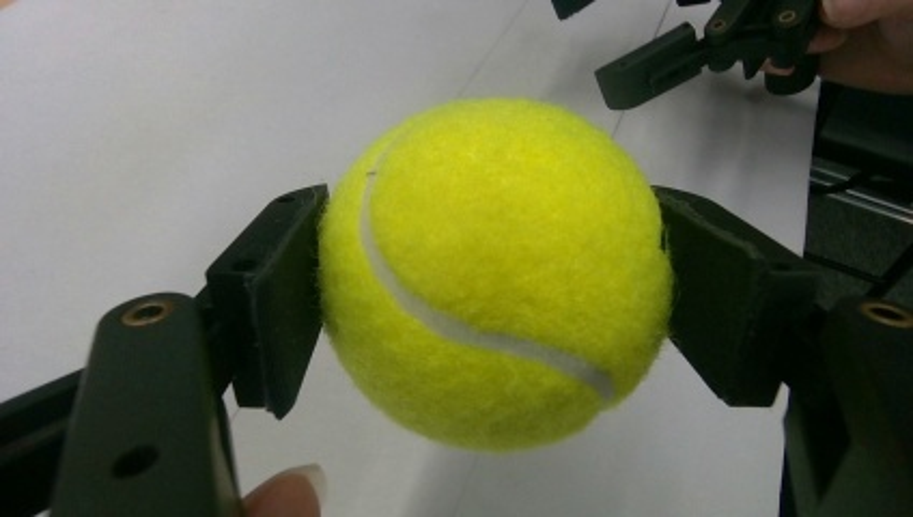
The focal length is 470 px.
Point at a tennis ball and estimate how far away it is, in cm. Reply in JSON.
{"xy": [496, 272], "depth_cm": 7.9}
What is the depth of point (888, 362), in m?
0.06
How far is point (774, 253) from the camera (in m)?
0.08
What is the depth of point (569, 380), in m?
0.08
